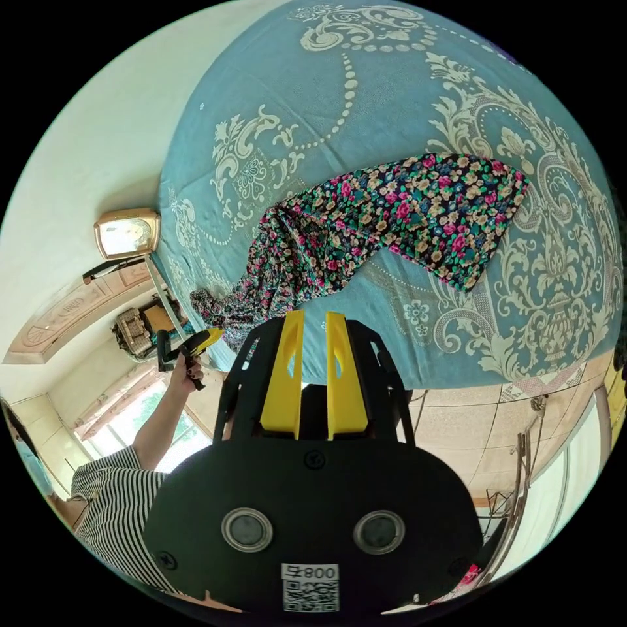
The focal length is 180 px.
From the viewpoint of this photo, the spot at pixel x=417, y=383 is 26.6 cm away.
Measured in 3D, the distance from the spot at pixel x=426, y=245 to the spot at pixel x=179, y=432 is 375.2 cm.
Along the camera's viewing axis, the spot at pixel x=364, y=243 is 20.6 cm out.
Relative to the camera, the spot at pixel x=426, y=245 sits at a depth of 16.8 cm.
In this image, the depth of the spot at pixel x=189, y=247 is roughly 51.5 cm.
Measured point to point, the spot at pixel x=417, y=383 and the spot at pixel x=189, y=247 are 73.7 cm apart.
